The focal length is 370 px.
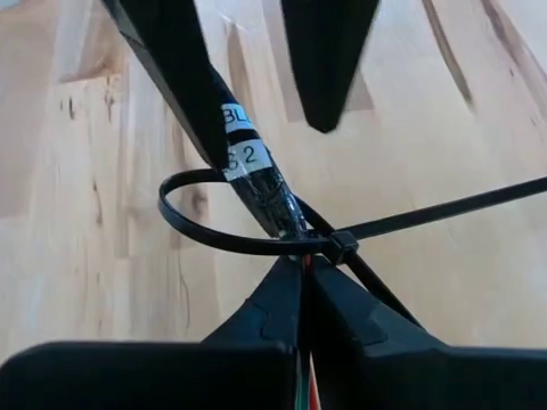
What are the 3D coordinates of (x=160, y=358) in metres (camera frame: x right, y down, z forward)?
(-0.011, 0.014, 0.034)

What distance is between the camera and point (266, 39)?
8.59 inches

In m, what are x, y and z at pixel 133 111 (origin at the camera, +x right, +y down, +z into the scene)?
(-0.078, -0.052, 0.203)

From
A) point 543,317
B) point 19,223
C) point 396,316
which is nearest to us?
point 396,316

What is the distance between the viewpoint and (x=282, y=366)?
0.034 m

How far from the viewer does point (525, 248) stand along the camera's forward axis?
6.02 inches

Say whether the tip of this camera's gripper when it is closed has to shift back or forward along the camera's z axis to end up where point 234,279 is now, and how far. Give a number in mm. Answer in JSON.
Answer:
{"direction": "forward", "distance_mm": 49}

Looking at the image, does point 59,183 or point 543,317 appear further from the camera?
point 59,183

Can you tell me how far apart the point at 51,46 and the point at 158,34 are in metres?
0.213

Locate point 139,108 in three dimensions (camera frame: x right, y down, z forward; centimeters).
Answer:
(-7.5, -5.3, 20.4)

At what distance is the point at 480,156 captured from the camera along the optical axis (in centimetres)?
17.3

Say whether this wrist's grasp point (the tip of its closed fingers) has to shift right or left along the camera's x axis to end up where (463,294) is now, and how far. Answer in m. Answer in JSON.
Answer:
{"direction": "right", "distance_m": 0.068}

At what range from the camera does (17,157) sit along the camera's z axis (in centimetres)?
19.7

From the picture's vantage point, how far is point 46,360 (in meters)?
0.034

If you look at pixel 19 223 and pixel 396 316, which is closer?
pixel 396 316

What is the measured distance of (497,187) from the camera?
166 mm

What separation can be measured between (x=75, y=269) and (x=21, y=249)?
3.2cm

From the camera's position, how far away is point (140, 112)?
203 millimetres

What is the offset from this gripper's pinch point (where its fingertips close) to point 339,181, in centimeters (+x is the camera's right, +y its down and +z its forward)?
(2.2, -3.1, 6.4)

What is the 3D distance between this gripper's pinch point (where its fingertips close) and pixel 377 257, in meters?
0.059

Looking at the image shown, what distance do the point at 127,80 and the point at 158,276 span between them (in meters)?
0.122

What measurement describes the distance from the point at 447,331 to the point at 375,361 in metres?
0.108

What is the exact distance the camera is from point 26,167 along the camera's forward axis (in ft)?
0.634

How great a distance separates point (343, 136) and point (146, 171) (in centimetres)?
10.1

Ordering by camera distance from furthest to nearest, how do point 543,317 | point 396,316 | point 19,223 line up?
point 19,223 → point 543,317 → point 396,316

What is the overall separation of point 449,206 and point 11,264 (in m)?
0.203
